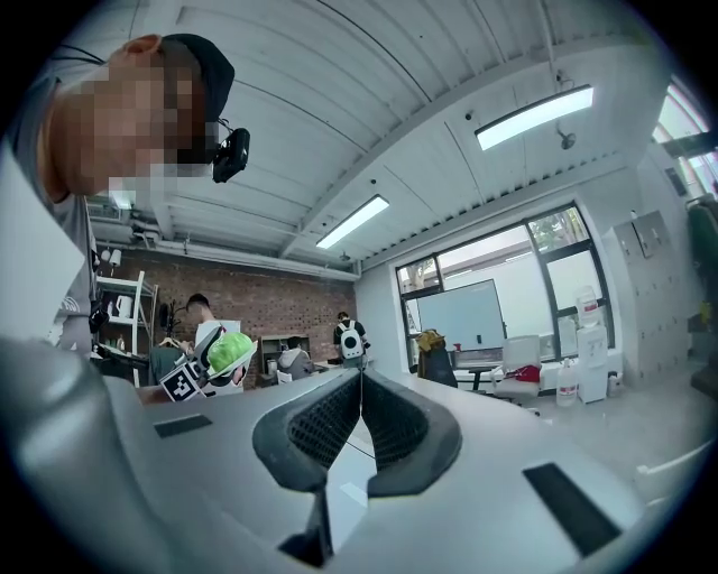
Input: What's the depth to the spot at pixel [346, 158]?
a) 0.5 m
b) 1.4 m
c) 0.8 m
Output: b
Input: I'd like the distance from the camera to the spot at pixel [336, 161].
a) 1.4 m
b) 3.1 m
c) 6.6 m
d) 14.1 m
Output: a
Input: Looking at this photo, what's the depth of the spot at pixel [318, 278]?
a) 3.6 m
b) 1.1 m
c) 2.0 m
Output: a
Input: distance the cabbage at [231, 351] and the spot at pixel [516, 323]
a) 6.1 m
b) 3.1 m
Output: b
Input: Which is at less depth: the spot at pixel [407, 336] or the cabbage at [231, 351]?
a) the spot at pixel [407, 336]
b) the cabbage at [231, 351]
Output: b
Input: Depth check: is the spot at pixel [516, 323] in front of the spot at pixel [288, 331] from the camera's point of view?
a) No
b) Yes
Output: b
